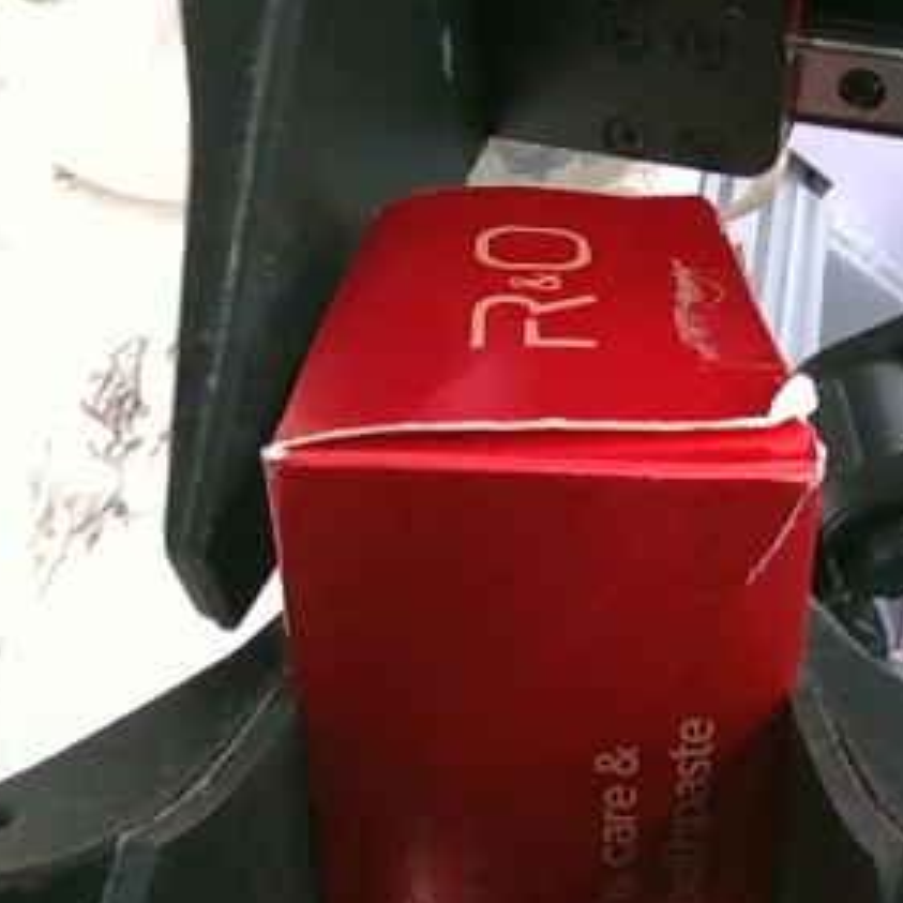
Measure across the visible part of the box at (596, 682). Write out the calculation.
Real size: about 3.7 cm
Edge pixels: (297, 682), (792, 682)
Size in pixels = 792 - 297 = 495 px
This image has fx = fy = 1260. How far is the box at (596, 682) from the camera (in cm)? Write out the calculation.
Depth = focal length * real size / size in pixels = 1260 * 3.7 / 495 = 9.4 cm
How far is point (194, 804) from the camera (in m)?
0.08
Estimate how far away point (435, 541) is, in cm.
8.8
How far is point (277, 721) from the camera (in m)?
0.09
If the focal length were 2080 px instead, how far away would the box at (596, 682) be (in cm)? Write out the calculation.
Depth = focal length * real size / size in pixels = 2080 * 3.7 / 495 = 15.5 cm
